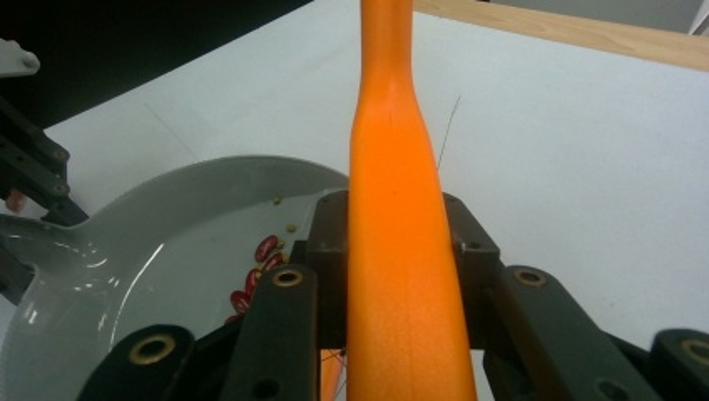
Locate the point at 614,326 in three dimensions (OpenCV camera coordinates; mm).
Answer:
(112, 54, 155)

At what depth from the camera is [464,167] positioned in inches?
9.25

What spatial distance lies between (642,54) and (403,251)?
1.222 feet

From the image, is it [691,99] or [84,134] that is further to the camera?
[84,134]

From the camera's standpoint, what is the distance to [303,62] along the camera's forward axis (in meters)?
0.376

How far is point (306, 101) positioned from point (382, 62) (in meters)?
0.223

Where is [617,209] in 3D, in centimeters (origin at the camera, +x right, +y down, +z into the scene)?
(14.2, 0.5, 19.4)

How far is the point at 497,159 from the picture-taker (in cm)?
23.4

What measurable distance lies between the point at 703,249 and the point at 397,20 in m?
0.182

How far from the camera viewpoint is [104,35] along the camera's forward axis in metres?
0.422

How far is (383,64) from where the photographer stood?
11.2cm

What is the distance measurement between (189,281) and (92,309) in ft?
0.178

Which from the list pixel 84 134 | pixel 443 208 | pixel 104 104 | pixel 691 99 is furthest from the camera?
pixel 104 104

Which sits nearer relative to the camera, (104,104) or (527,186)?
(527,186)

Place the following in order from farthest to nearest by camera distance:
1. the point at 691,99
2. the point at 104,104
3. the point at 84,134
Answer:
1. the point at 104,104
2. the point at 84,134
3. the point at 691,99

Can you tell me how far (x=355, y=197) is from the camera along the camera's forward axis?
0.288 feet

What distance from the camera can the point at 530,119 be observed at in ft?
0.840

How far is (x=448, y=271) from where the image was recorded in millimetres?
75

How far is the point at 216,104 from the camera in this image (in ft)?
1.142

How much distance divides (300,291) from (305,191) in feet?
0.591

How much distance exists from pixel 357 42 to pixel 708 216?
32.3 cm

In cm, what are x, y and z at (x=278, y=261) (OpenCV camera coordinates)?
(-4.3, 3.5, 20.9)
